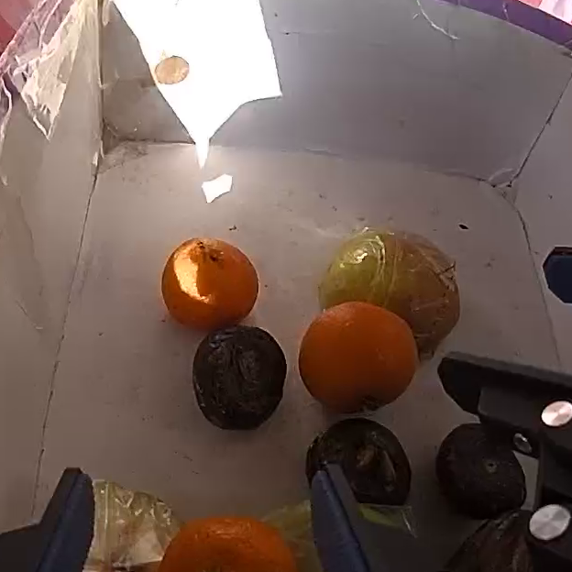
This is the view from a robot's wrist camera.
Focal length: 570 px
Input: Is the breadth of the smaller orange smaller than 0.021 metres?
Output: No.
Input: Tell me how far into the scene the wrapped yellow-green fruit sits, measured from the camera.
Output: 0.224 metres.
